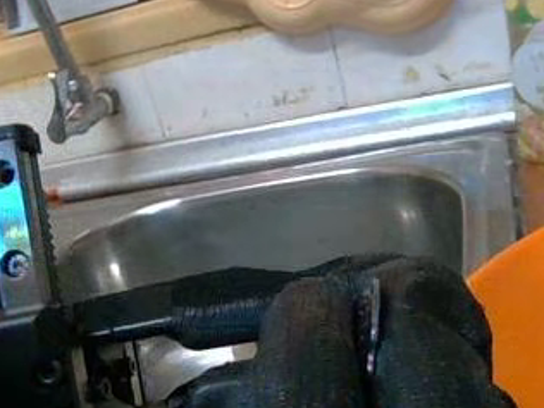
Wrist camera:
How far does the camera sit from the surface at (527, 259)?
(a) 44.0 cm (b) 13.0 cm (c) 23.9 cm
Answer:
c
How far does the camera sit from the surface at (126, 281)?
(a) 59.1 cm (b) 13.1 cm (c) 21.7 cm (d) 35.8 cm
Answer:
a
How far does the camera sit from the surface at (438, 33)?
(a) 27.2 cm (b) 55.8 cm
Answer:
b
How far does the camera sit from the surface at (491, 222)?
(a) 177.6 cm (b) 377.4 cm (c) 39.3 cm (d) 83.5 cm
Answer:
c
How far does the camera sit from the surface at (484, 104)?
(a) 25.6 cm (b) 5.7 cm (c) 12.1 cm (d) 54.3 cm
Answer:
d
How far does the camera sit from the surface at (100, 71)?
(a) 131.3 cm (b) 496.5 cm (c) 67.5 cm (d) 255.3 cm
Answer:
c
